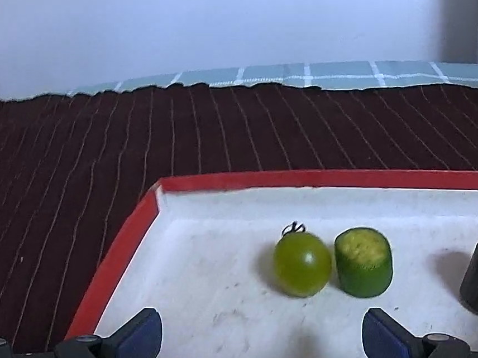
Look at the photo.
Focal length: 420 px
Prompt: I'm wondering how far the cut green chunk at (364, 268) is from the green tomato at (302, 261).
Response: I'd say 3.2 centimeters.

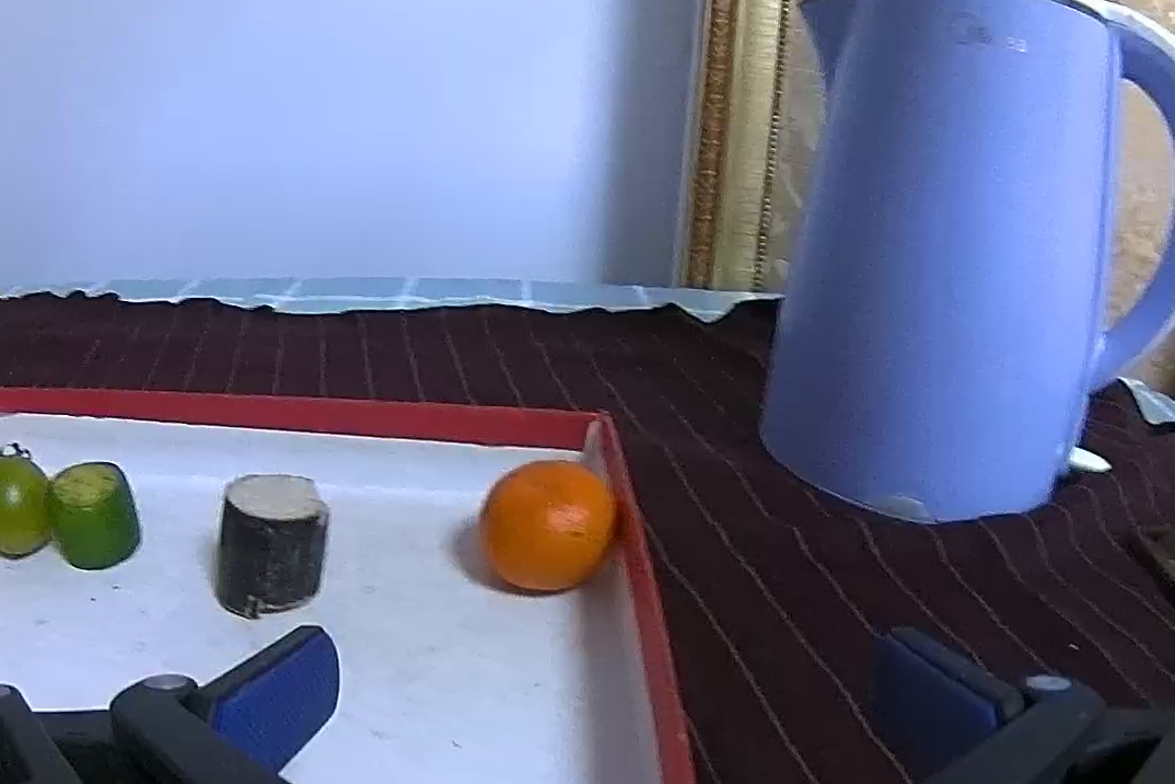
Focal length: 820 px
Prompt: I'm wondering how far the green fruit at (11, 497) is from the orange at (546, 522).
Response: I'd say 18.6 centimeters.

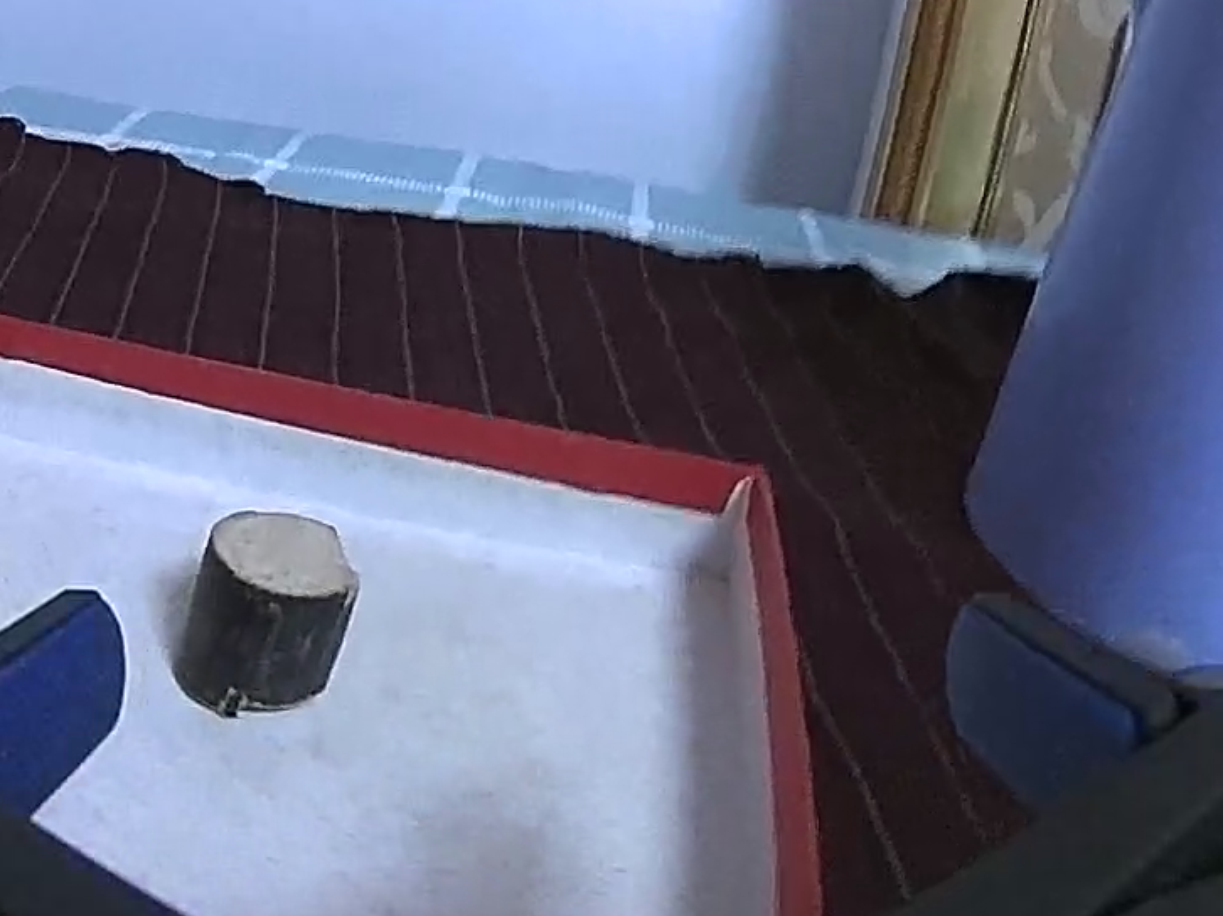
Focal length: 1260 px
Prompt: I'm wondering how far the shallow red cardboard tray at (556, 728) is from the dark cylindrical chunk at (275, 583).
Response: I'd say 7.1 centimeters.

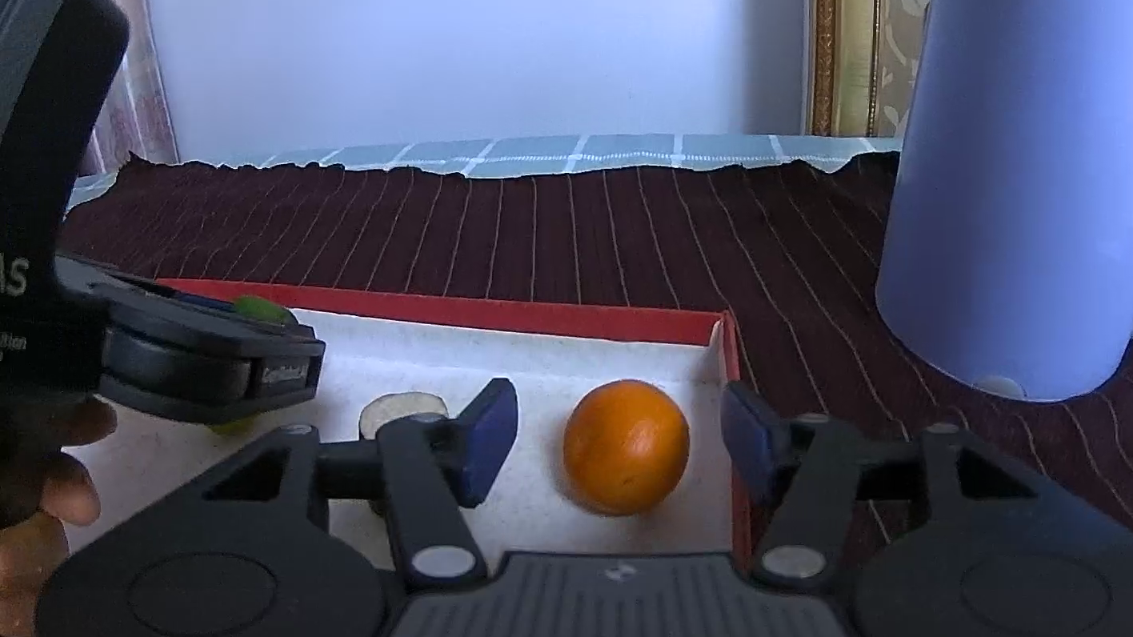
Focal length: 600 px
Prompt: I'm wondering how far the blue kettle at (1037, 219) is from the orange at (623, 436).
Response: I'd say 17.6 centimeters.

